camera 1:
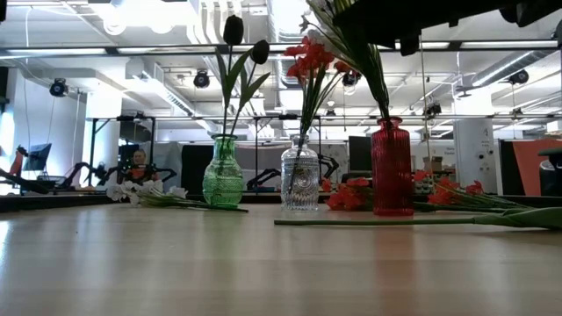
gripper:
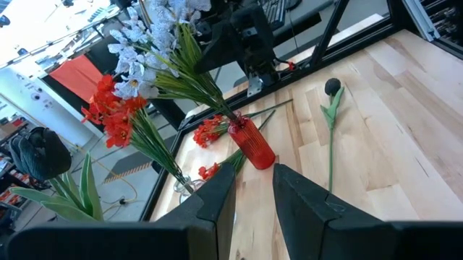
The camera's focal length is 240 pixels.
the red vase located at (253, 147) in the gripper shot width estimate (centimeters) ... 4.9
